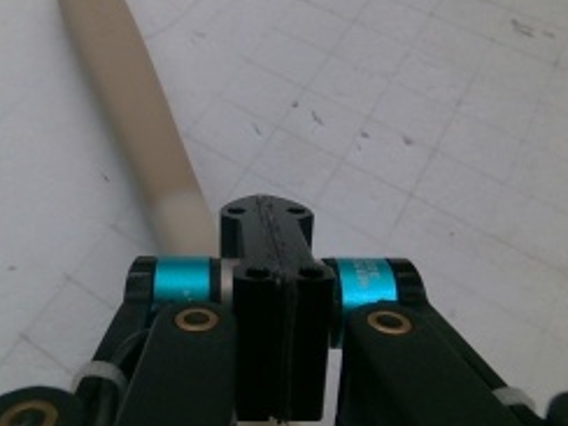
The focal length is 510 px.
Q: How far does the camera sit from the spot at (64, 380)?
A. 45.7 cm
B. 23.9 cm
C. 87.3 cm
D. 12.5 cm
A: D.
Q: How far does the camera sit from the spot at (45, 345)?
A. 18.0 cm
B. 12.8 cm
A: B.
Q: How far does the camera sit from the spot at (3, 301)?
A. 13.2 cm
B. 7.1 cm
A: A.
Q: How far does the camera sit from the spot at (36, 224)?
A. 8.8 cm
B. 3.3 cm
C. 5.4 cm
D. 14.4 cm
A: D.
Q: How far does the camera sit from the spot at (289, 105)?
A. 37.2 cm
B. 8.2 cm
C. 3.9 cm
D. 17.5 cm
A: D.
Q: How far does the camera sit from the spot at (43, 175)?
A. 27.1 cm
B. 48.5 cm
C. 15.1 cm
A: C.
